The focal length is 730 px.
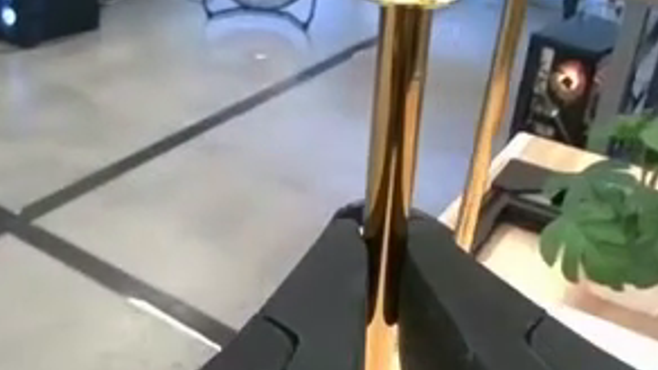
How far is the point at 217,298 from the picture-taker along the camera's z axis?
188.6cm

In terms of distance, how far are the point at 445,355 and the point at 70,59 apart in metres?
3.41

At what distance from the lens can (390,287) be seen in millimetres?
100

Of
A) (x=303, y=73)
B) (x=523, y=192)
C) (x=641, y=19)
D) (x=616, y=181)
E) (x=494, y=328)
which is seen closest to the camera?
(x=494, y=328)

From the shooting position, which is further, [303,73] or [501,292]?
[303,73]

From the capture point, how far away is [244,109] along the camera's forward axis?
2.95m

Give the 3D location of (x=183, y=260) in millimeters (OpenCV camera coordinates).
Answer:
(-400, 205, 2017)

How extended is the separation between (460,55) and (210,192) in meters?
1.79

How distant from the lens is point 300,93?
10.298ft

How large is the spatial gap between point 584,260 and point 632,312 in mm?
68

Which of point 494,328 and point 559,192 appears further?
point 559,192

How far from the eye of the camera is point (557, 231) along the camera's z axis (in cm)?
45.0

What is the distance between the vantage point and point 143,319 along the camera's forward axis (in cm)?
179.7

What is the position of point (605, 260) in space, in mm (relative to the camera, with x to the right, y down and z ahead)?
(163, 44, 437)

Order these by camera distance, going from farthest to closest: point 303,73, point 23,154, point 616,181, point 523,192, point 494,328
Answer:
point 303,73 > point 23,154 > point 523,192 > point 616,181 > point 494,328

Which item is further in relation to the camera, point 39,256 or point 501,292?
point 39,256

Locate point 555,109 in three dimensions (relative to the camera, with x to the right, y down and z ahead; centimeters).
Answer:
(73.4, -24.7, 237.2)

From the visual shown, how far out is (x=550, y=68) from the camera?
2.34 metres

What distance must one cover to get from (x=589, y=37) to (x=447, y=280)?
8.104 ft

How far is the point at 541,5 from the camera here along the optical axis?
13.645 feet

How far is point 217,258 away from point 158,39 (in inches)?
72.33

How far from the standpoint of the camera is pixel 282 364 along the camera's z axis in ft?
0.21

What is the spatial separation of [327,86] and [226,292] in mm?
1504
